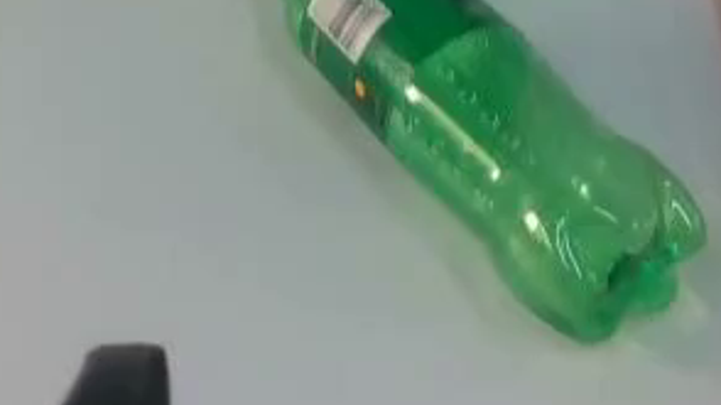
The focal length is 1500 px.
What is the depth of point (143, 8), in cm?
62.6
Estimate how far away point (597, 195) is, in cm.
47.4
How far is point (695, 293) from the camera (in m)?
0.499
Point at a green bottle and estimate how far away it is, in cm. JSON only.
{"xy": [587, 227], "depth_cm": 47.0}
